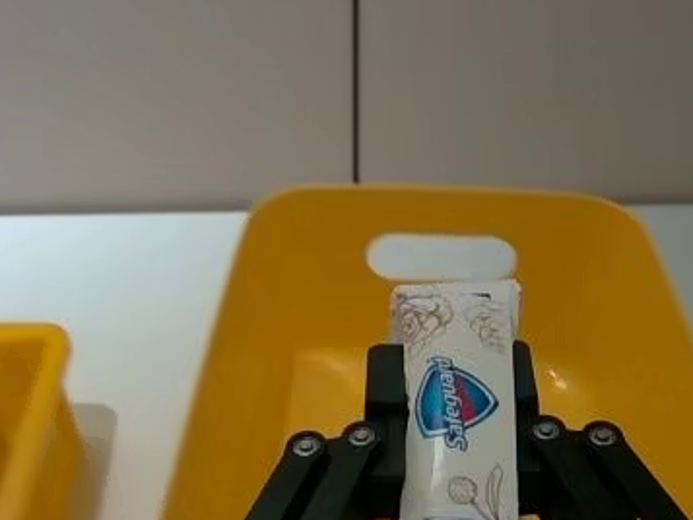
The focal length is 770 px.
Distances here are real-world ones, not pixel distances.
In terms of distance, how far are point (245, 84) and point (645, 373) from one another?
0.314 metres

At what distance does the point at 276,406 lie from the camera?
422mm

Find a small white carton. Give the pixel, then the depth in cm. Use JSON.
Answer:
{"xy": [453, 406], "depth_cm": 15.5}

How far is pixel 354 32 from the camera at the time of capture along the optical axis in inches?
19.59

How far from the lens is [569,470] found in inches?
5.66

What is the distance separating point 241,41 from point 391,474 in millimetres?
399

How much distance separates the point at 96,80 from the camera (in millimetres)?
511

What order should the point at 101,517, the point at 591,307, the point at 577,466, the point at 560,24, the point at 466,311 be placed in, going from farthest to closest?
the point at 560,24
the point at 591,307
the point at 101,517
the point at 466,311
the point at 577,466

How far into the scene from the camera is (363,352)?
0.461m

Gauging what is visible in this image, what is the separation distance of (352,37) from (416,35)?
0.138 ft

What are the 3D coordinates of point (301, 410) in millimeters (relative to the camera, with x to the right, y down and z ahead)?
(-24, 85, 436)

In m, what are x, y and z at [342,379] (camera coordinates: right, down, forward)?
(-0.002, 0.071, 0.455)

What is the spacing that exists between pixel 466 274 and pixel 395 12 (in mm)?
181

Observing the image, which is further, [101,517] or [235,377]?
[101,517]

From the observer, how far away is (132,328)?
0.488m

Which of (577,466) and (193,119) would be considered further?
(193,119)

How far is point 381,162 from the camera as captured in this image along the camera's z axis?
566 mm

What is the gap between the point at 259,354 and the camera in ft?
1.271
